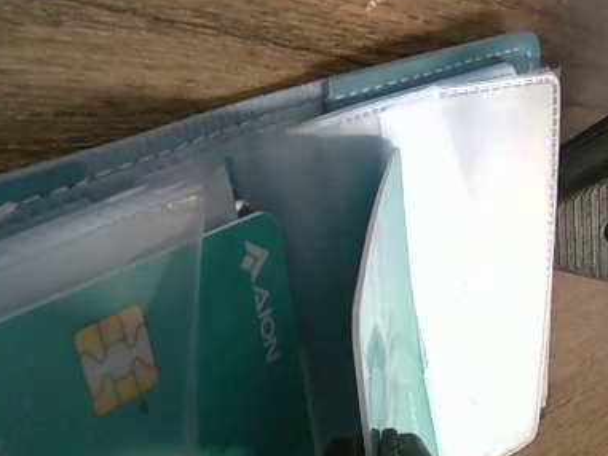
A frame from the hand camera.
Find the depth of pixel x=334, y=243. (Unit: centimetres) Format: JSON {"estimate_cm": 10.5}
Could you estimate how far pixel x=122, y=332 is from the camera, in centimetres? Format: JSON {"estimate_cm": 8.0}
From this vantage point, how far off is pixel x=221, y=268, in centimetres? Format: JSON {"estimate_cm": 8.8}
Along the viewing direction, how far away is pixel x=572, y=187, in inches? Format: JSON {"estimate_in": 5.2}
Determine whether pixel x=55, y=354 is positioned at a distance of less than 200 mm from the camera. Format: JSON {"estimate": true}
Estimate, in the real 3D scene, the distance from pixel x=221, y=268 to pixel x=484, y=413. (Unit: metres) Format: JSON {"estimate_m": 0.083}
